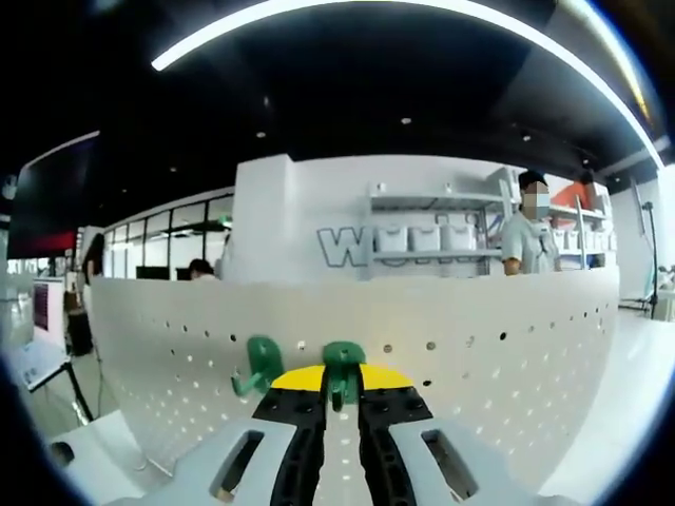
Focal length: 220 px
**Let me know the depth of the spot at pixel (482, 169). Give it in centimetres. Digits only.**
245.3

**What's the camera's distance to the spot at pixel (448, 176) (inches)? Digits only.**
99.2

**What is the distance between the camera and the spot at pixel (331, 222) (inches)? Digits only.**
106.0

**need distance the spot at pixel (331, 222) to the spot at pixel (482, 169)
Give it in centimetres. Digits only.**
223.0

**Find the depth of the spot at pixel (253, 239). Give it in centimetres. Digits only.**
251.3

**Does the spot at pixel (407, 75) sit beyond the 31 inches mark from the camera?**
Yes.

